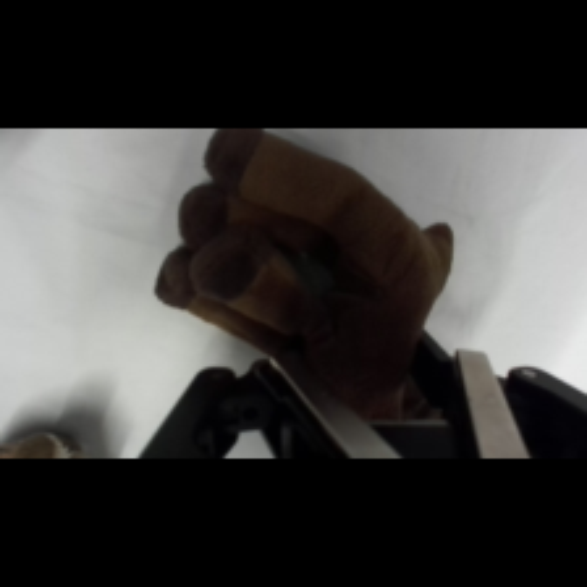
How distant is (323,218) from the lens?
4.36 inches

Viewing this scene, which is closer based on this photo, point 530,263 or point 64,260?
point 64,260

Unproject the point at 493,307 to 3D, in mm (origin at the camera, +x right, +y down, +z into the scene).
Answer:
(117, 6, 186)

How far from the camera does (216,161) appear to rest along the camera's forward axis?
116mm

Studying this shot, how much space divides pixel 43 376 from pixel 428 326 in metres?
0.202

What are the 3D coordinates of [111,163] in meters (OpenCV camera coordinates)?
(-0.080, -0.059, 0.139)

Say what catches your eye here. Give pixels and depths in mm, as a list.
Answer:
- deer (307, 268): 123 mm

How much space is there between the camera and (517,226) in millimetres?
177

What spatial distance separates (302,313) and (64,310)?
0.116 metres

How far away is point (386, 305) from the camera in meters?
0.113

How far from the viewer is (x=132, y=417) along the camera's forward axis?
0.165 metres

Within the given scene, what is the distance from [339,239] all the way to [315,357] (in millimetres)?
43

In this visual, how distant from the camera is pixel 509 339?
0.193 m

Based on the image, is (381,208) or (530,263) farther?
(530,263)

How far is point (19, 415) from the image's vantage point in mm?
156

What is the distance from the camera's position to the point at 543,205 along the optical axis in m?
0.177

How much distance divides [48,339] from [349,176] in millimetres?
155
